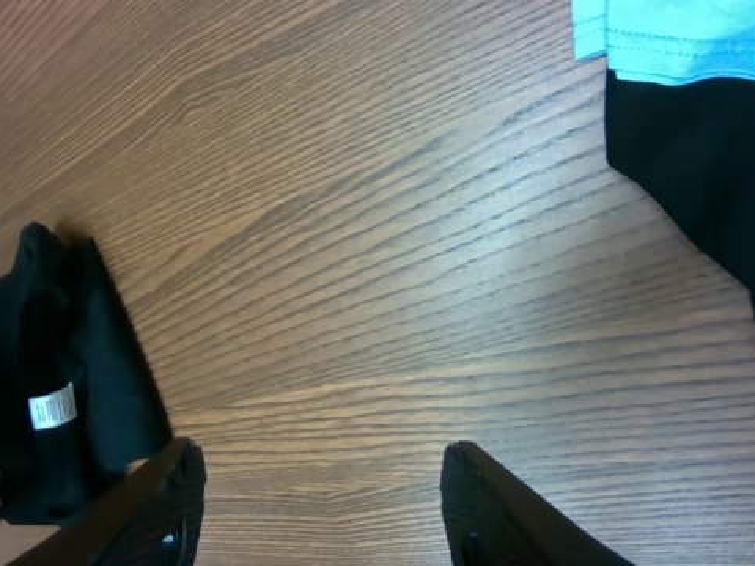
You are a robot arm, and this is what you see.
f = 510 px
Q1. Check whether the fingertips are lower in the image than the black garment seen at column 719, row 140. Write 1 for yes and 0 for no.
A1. 1

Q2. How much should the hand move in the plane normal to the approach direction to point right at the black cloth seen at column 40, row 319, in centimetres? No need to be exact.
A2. left by 22, then down by 12

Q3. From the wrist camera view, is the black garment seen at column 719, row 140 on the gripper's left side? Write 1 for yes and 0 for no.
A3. 0

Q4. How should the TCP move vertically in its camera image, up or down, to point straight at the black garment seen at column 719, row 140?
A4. up

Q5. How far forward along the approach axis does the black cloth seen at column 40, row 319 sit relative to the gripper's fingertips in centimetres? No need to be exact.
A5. 27

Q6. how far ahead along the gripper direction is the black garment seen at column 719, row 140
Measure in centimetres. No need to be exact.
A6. 14

